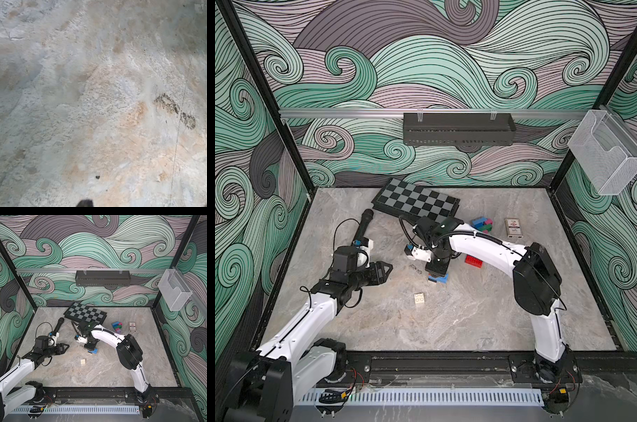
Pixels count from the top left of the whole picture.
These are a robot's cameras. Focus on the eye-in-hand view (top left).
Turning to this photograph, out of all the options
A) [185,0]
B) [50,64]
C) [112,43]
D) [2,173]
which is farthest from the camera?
[185,0]

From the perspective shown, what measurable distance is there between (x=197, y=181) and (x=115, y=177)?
0.293 feet

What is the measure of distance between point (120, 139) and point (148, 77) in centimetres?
6.5

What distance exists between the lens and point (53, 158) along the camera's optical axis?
0.182m

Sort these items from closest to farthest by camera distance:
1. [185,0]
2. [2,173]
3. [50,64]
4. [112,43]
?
[2,173] → [50,64] → [112,43] → [185,0]

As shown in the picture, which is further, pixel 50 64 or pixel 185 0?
pixel 185 0

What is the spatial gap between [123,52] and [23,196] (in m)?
0.134

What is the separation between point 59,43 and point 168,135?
129mm

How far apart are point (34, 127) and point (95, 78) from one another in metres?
0.061

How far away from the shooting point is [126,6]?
0.746 ft

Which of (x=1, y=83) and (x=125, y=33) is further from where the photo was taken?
(x=125, y=33)

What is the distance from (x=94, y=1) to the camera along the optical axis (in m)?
0.216

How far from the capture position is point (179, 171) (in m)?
0.214

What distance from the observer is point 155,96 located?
8.68 inches

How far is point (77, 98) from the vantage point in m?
0.195

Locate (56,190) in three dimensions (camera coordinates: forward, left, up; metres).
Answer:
(0.179, 0.031, -0.058)

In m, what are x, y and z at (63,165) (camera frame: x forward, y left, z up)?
(0.183, 0.028, -0.043)

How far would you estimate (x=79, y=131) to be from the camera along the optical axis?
0.191 metres

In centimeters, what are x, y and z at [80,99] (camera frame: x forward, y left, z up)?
(19.5, 1.7, 0.4)

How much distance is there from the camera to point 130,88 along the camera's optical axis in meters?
0.213

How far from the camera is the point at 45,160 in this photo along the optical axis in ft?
0.591

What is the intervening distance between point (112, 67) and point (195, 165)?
4.99 inches

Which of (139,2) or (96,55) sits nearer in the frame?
(96,55)
